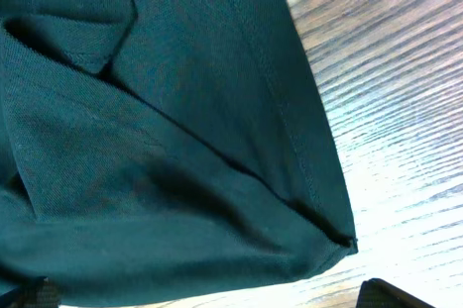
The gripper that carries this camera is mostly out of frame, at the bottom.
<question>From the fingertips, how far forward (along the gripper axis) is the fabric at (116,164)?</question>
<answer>Roughly 98 mm.</answer>
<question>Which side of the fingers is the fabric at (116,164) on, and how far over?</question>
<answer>52 mm to the left.</answer>
